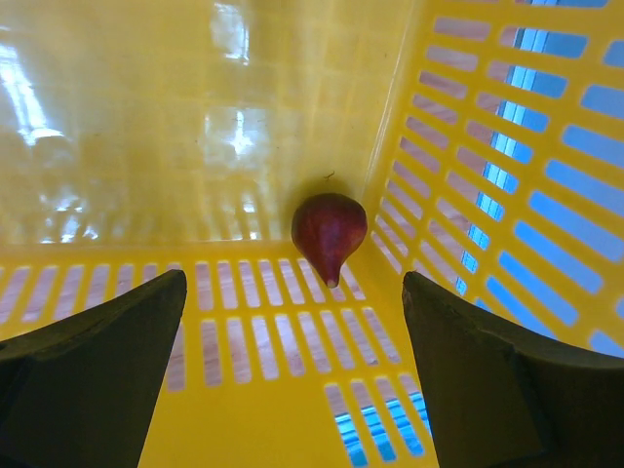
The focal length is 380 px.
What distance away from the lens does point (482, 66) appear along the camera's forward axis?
18.8cm

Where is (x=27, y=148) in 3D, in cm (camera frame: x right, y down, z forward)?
(-15.1, -4.4, 20.1)

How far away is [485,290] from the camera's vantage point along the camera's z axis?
196mm

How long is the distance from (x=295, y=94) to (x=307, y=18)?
0.04 m

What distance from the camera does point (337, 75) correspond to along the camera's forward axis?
8.82 inches

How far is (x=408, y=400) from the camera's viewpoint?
203mm

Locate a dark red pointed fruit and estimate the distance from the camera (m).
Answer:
(329, 232), 0.239 m

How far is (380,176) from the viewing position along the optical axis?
26.3 centimetres

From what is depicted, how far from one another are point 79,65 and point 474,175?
0.683 ft

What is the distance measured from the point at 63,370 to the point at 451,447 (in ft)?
0.32

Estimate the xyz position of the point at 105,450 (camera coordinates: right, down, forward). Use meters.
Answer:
(-0.050, 0.054, 0.093)

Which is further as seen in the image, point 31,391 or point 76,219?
point 76,219

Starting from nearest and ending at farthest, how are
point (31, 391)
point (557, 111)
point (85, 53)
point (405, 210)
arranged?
point (31, 391) → point (557, 111) → point (85, 53) → point (405, 210)

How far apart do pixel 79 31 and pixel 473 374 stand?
0.22 m

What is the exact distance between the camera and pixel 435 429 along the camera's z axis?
113 millimetres

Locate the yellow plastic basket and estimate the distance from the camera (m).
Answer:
(117,146), 0.213 m

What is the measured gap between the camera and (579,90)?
14.6cm

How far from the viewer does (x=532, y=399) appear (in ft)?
0.21

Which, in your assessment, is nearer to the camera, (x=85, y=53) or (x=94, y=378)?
(x=94, y=378)
